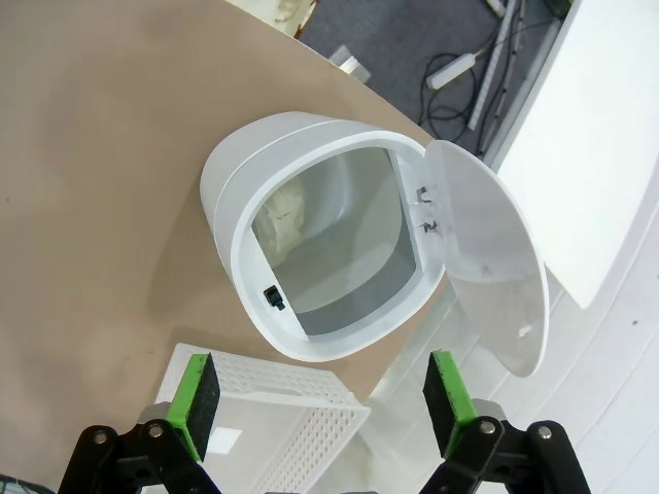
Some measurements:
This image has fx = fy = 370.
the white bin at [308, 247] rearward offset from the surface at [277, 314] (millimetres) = 138
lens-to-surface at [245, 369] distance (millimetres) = 341
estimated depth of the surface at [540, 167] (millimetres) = 466
